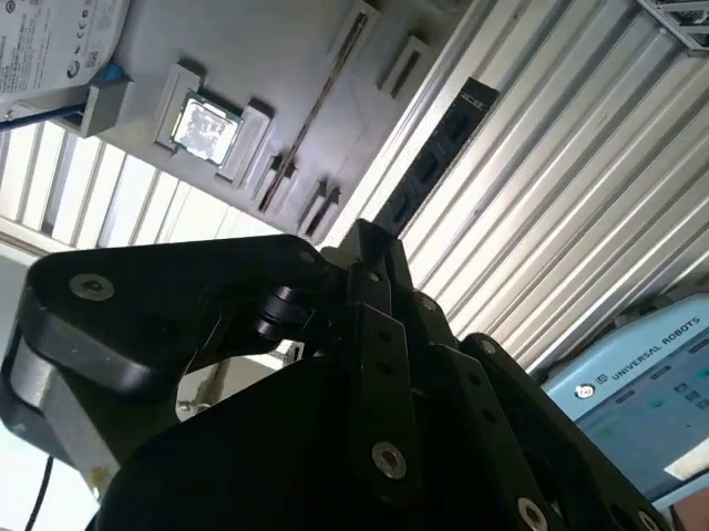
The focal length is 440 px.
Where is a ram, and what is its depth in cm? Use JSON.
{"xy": [443, 145], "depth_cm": 13.7}
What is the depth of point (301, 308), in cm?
10.7
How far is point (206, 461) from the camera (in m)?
0.06
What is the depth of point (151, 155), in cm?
29.5
